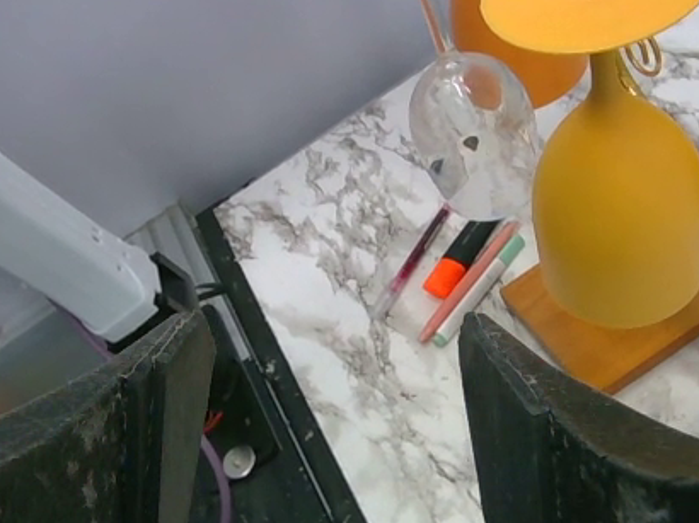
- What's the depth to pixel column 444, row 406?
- About 532 millimetres.
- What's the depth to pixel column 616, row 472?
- About 62 millimetres.
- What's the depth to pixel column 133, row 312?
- About 507 millimetres.
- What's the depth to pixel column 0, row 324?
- About 825 millimetres.
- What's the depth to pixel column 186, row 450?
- About 127 millimetres.
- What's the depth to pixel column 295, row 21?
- About 759 millimetres.
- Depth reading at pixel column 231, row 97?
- About 782 millimetres.
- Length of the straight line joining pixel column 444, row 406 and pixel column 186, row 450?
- About 426 millimetres.
